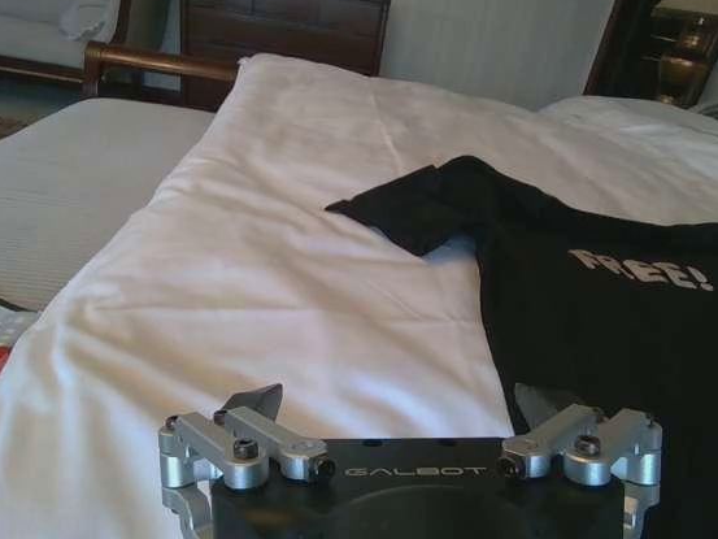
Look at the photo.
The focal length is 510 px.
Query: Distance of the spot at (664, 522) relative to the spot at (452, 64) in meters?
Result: approximately 3.66m
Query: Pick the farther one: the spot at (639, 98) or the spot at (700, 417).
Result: the spot at (639, 98)
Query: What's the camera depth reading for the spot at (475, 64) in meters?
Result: approximately 3.56m
